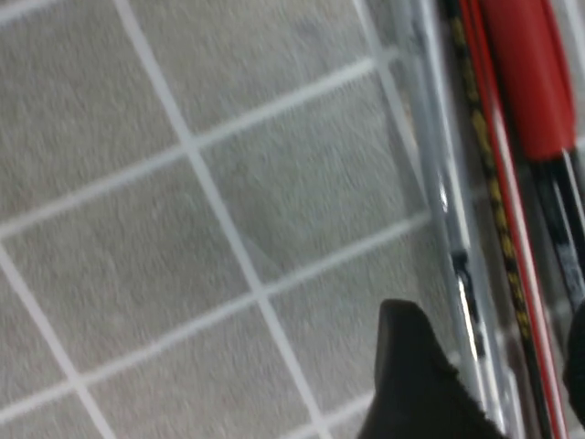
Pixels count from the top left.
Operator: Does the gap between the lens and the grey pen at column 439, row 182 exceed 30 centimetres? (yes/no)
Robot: No
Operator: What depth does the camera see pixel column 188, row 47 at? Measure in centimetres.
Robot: 11.8
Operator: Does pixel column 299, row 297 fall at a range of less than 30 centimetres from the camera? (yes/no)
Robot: Yes
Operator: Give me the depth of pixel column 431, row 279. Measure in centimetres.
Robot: 13.9
